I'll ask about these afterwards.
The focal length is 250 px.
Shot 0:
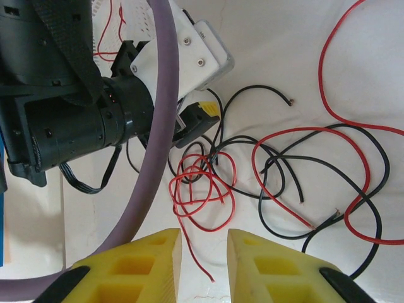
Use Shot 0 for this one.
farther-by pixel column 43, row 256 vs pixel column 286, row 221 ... 448 mm
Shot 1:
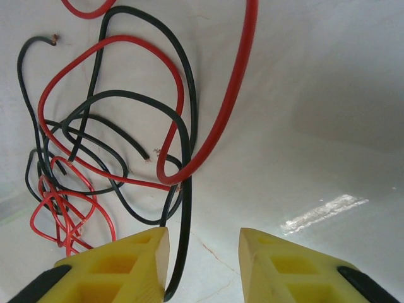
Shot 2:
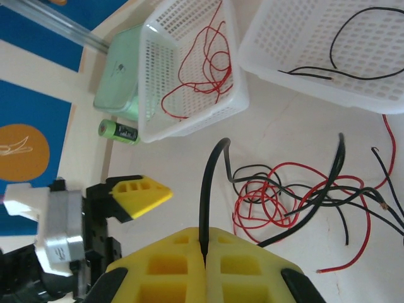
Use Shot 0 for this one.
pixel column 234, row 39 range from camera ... 312 mm
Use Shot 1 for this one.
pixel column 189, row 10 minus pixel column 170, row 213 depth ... -52 mm
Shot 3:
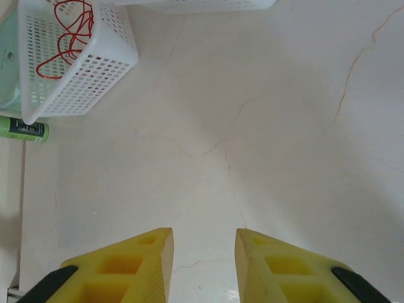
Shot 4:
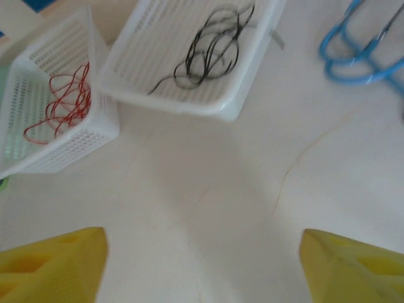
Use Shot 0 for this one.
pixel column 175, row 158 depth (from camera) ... 381 mm
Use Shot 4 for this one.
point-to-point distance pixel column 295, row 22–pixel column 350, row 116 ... 195 mm
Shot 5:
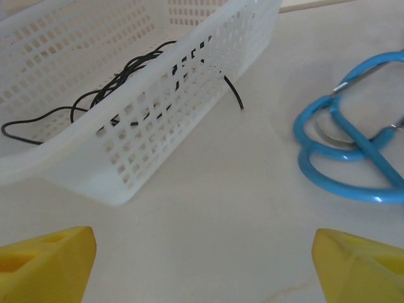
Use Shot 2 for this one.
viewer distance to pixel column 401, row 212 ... 308 mm
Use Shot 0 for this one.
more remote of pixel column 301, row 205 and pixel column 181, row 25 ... Pixel column 301, row 205
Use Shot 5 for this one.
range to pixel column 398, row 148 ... 187 mm
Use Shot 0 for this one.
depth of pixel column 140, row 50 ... 235 mm
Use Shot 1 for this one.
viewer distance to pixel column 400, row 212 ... 92 mm
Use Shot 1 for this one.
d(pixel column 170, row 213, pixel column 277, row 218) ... 68 mm
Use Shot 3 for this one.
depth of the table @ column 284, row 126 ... 264 mm
